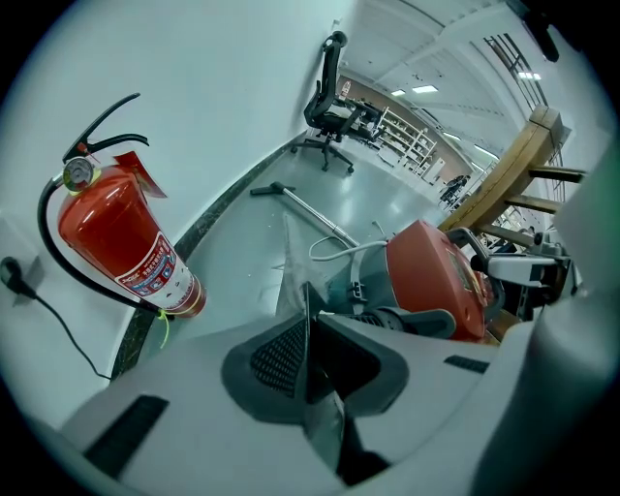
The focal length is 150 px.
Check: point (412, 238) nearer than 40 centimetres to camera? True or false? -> True
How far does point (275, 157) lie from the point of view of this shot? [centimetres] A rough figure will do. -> About 102 centimetres
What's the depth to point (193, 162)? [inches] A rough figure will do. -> About 12 inches
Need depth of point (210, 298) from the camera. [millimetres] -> About 393 millimetres
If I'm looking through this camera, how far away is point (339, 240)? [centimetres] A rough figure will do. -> About 72 centimetres
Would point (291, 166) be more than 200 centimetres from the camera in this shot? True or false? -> False
